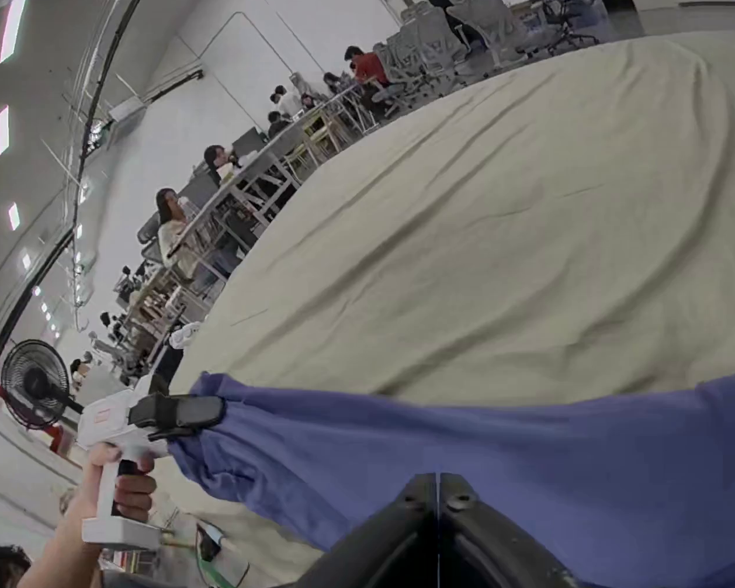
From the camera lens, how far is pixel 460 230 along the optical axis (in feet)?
1.404

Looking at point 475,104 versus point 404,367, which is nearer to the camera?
point 404,367

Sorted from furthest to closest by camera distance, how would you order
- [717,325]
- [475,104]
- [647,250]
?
1. [475,104]
2. [647,250]
3. [717,325]

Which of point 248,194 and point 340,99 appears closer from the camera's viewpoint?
point 248,194

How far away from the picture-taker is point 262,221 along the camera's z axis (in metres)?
1.762

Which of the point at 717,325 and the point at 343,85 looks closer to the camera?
the point at 717,325

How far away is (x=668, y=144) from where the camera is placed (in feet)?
0.921

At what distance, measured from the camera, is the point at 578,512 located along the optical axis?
0.443ft

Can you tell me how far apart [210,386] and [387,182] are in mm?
573

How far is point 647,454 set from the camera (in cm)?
13.1

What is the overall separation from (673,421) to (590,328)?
0.334ft

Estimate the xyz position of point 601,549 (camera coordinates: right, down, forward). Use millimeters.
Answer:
(126, 146, 116)

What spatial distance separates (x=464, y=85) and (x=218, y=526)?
457.2 centimetres

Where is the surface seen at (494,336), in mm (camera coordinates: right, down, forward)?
(113, 37, 278)

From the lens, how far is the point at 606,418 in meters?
0.161

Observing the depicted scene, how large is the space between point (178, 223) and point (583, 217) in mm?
2777

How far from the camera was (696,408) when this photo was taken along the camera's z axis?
0.123 m

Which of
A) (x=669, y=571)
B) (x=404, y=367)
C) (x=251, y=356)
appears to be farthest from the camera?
(x=251, y=356)

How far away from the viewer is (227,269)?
8.382 feet

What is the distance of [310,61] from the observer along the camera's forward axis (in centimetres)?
646.7

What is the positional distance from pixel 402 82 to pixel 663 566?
5249 millimetres

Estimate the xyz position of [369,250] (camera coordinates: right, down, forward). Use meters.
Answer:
(0.002, -0.072, 0.553)

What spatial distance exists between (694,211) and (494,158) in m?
0.356
